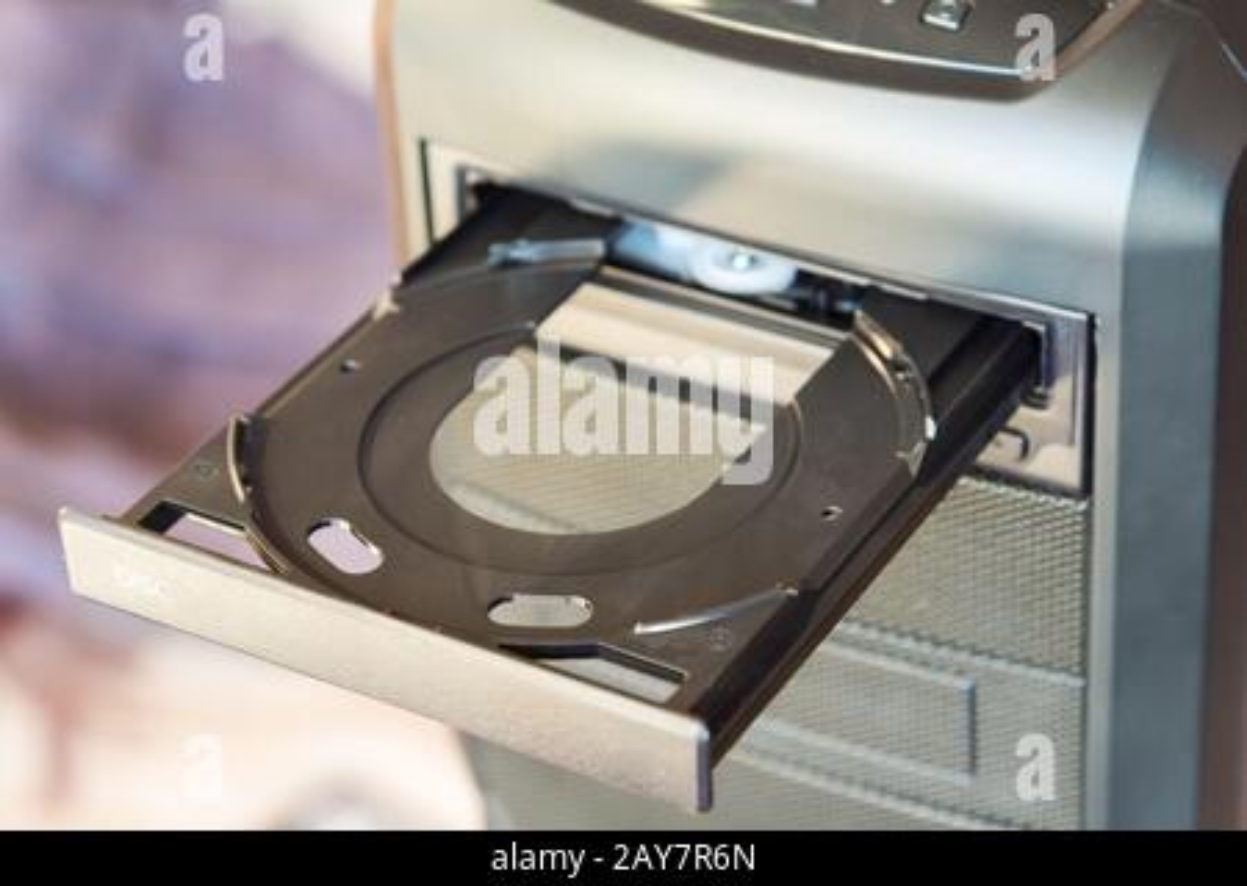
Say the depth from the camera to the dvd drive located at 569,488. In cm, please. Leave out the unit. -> 82.0
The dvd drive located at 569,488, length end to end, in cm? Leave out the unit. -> 18.3
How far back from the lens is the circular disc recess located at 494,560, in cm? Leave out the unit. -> 77.7
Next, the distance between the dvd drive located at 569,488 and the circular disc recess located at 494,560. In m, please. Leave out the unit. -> 0.046
